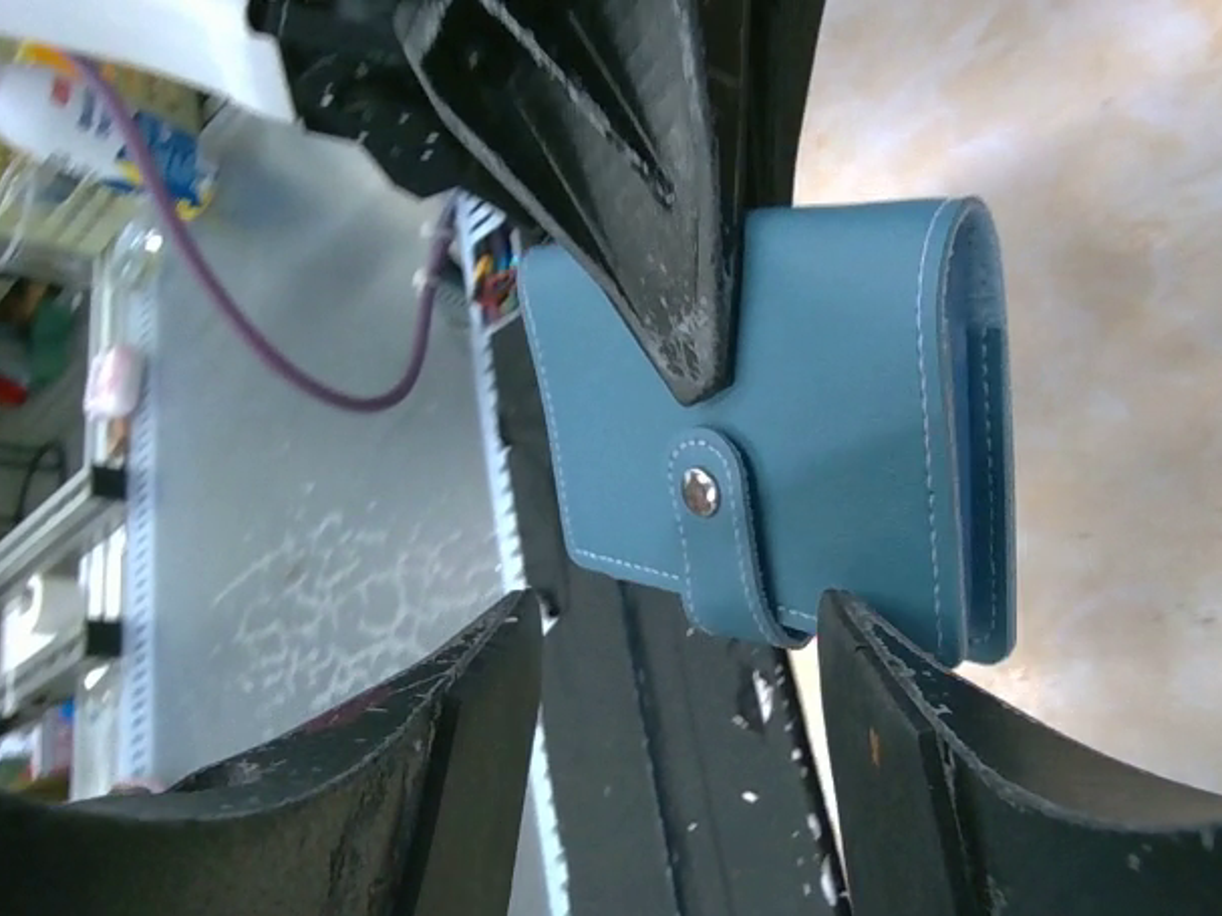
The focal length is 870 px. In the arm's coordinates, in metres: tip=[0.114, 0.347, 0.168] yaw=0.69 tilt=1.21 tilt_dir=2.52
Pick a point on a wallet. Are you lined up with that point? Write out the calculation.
Wallet: pixel (812, 484)
Spot straight below the gripper: (748, 621)
Error right in the picture ≈ 0.021 m
Error up in the picture ≈ 0.022 m
Picture right, in the arm's axes = (cos(yaw), sin(yaw)) = (cos(0.69), sin(0.69)) = (0.771, 0.637)
Picture up, in the arm's axes = (-sin(yaw), cos(yaw)) = (-0.637, 0.771)
Move = error right · picture right + error up · picture up = 0.021 · (0.771, 0.637) + 0.022 · (-0.637, 0.771) = (0.002, 0.030) m
Goal = tip + move = (0.114, 0.347) + (0.002, 0.030) = (0.116, 0.377) m
Distance to move = √(0.002² + 0.030²) = 0.030 m
Lined up (within 0.02 m)? 0.030 ≥ 0.02, so no
